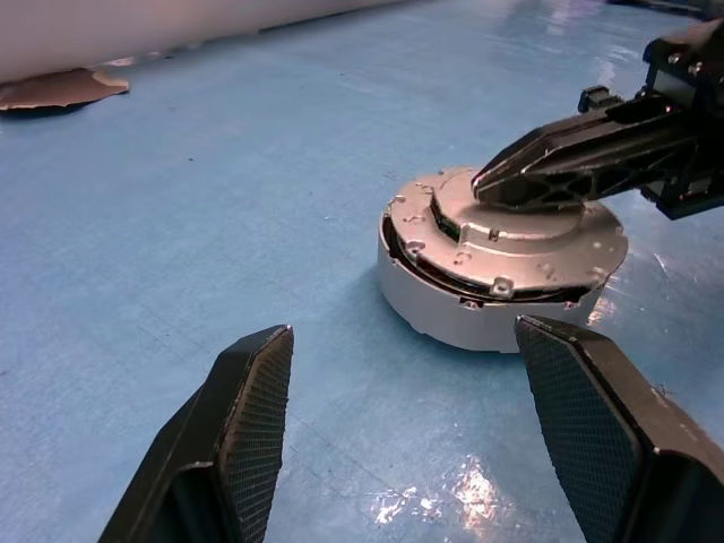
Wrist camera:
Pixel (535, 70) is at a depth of 48 cm.
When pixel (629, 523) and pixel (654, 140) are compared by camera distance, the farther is pixel (654, 140).
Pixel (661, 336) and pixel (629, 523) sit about 16 cm from each other.
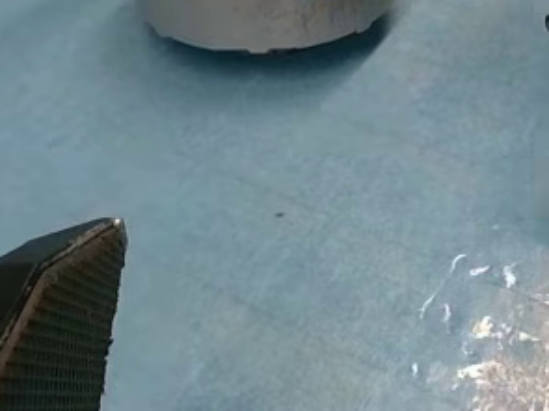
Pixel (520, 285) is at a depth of 17 cm.
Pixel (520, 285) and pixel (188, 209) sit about 9 cm from each other.
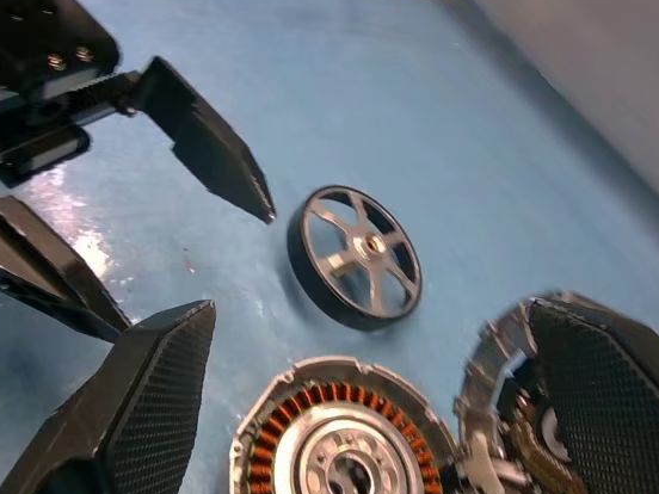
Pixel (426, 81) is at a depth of 54 cm.
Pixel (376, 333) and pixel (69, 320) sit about 16 cm from each other.
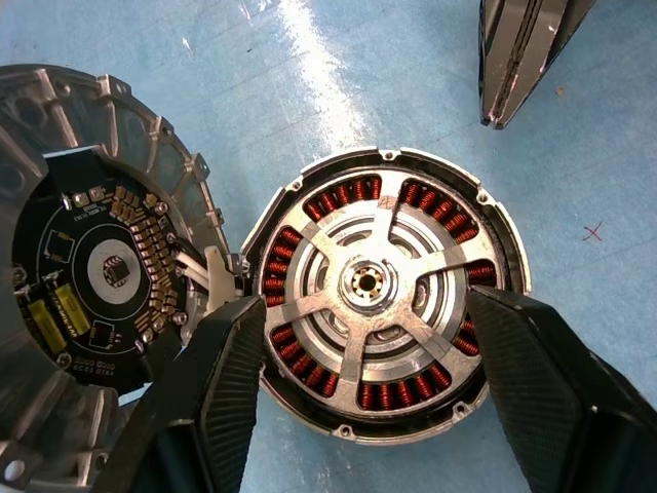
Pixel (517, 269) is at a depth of 12 cm.
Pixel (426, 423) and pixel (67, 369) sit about 9 cm from each other.
